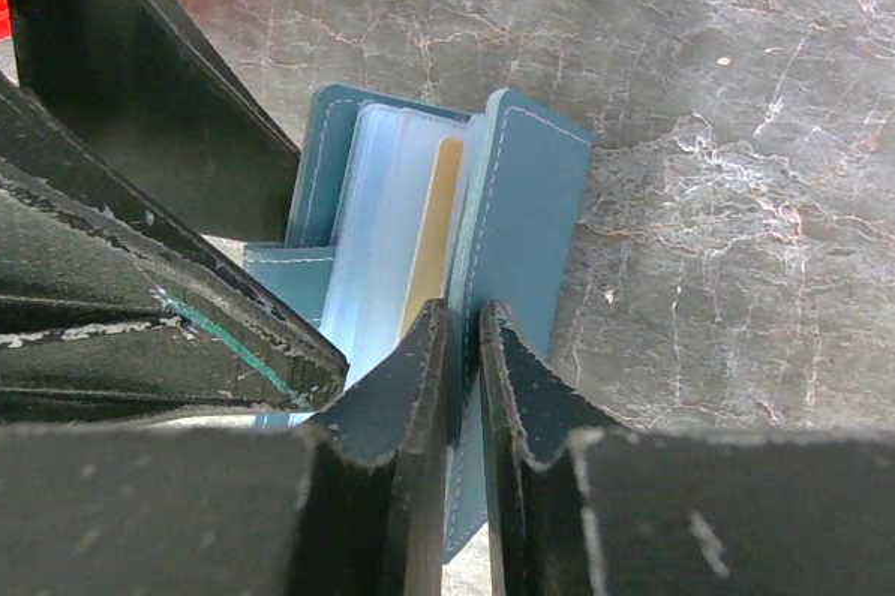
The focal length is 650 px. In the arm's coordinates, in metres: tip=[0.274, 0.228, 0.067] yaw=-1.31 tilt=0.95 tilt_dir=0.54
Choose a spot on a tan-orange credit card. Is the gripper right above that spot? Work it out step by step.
Tan-orange credit card: pixel (437, 214)
Going straight down, the gripper lands at: (534, 293)
Gap right in the picture ≈ -0.006 m
Gap up in the picture ≈ 0.022 m
Picture right, in the arm's axes = (cos(yaw), sin(yaw)) = (cos(-1.31), sin(-1.31)) = (0.258, -0.966)
Picture up, in the arm's axes = (-sin(yaw), cos(yaw)) = (0.966, 0.258)
Move = gap right × picture right + gap up × picture up = -0.006 × (0.258, -0.966) + 0.022 × (0.966, 0.258) = (0.020, 0.011) m
Target = tip + move = (0.274, 0.228) + (0.020, 0.011) = (0.294, 0.239) m
Distance to move = √(0.020² + 0.011²) = 0.023 m
Lined up (within 0.02 m)? 0.023 ≥ 0.02, so no
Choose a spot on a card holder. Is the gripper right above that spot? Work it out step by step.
Card holder: pixel (525, 160)
Going straight down, the gripper lands at: (534, 293)
Gap right in the picture ≈ 0.014 m
Gap up in the picture ≈ 0.034 m
Picture right, in the arm's axes = (cos(yaw), sin(yaw)) = (cos(-1.31), sin(-1.31)) = (0.258, -0.966)
Picture up, in the arm's axes = (-sin(yaw), cos(yaw)) = (0.966, 0.258)
Move = gap right × picture right + gap up × picture up = 0.014 × (0.258, -0.966) + 0.034 × (0.966, 0.258) = (0.036, -0.005) m
Target = tip + move = (0.274, 0.228) + (0.036, -0.005) = (0.310, 0.223) m
Distance to move = √(0.036² + (-0.005)²) = 0.036 m
Lined up (within 0.02 m)? 0.036 ≥ 0.02, so no
